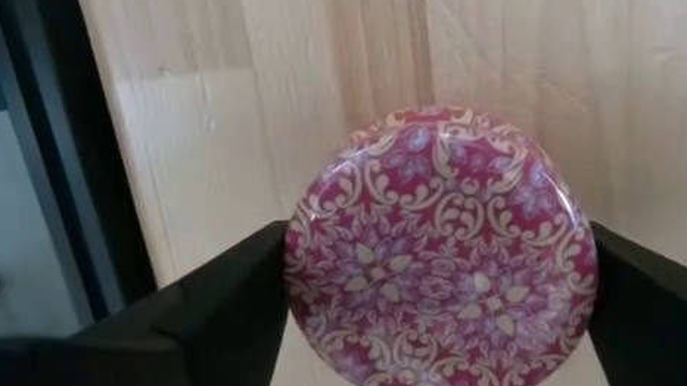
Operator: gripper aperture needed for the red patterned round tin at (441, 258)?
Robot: Maybe 5.8cm.
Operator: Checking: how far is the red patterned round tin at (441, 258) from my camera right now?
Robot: 8.8cm, roughly.
